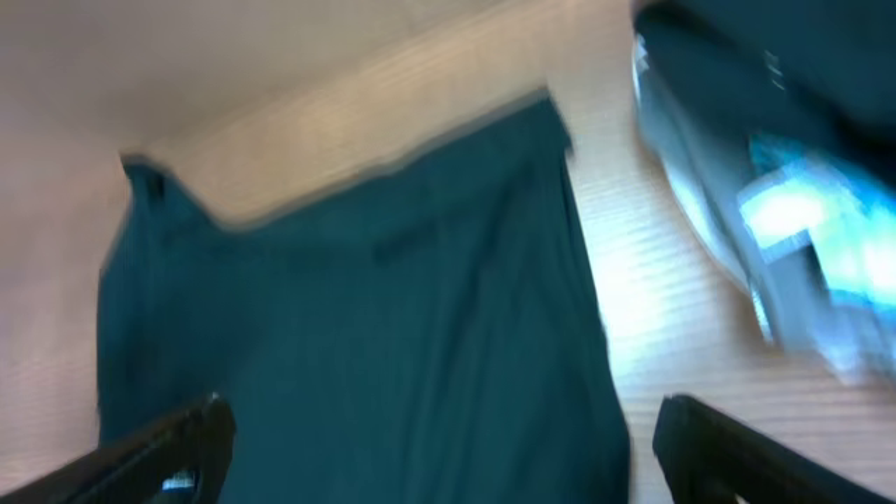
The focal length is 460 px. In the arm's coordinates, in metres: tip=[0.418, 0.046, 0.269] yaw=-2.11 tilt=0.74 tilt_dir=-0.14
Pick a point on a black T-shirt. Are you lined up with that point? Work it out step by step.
Black T-shirt: pixel (384, 321)
Spot straight below the gripper: (565, 376)
Offset right in the picture: about -0.159 m
Offset up in the picture: about 0.046 m
Picture right, in the arm's axes = (cos(yaw), sin(yaw)) = (cos(-2.11), sin(-2.11)) = (-0.513, -0.858)
Picture up, in the arm's axes = (-sin(yaw), cos(yaw)) = (0.858, -0.513)
Move = offset right * picture right + offset up * picture up = -0.159 * (-0.513, -0.858) + 0.046 * (0.858, -0.513) = (0.121, 0.113) m
Goal = tip + move = (0.418, 0.046) + (0.121, 0.113) = (0.539, 0.159) m
Length of the move = sqrt(0.121^2 + 0.113^2) = 0.166 m
Lined up (within 0.02 m)? 0.166 >= 0.02, so no
